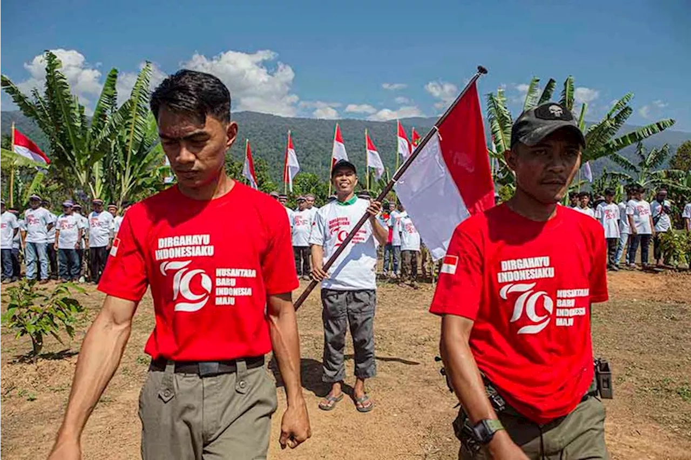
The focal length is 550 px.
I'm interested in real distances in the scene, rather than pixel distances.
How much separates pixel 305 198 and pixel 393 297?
4203mm

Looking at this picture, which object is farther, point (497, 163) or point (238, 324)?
point (497, 163)

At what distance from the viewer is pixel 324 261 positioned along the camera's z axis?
5.38 meters

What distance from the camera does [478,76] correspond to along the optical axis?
14.8 feet

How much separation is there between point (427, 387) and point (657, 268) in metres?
11.9

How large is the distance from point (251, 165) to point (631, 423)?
15126 mm

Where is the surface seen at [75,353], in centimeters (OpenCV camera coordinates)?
(-343, 157, 698)

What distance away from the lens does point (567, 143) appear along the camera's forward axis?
2.14 meters

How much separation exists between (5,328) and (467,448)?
8.89m

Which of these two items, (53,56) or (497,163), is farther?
(497,163)

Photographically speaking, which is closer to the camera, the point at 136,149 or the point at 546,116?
the point at 546,116

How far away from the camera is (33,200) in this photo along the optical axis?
13.8 meters

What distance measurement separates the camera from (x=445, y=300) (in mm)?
2096

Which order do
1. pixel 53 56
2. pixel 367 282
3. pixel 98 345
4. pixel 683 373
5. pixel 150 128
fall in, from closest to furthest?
pixel 98 345 < pixel 367 282 < pixel 683 373 < pixel 53 56 < pixel 150 128

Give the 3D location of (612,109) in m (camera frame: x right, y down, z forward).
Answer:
(7.46, -3.35, 15.33)

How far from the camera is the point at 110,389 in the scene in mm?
5723

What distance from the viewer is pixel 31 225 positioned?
13.8 m

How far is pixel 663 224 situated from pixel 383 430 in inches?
532

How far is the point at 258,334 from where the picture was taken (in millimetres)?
2270

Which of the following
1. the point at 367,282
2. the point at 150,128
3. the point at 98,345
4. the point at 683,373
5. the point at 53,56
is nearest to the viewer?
the point at 98,345

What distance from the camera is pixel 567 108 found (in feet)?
7.38

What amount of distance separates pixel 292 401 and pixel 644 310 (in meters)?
9.67

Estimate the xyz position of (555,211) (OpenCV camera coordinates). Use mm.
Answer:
(873, -77, 2281)
